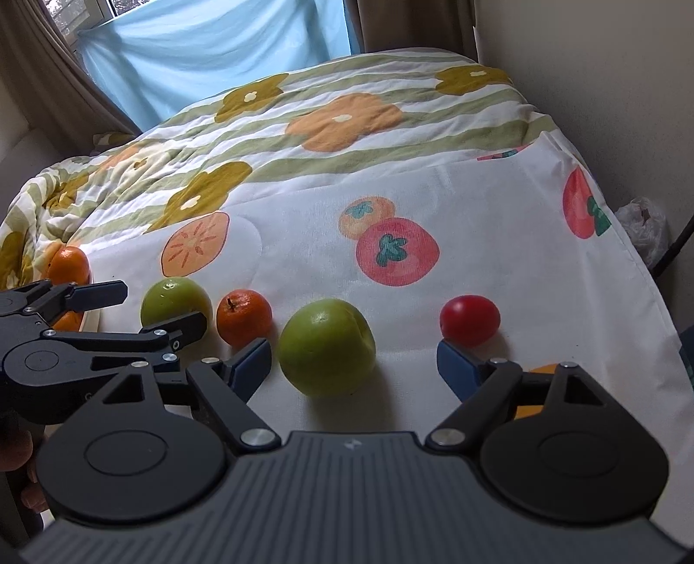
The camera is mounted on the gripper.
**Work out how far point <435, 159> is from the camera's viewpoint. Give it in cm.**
roughly 54.9 centimetres

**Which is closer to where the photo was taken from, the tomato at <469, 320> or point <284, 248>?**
the tomato at <469, 320>

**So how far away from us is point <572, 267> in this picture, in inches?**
roughly 7.4 inches

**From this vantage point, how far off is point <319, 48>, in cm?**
roughly 121.0 centimetres

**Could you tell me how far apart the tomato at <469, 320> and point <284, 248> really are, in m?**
roughly 0.154 metres

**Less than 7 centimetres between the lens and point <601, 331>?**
no

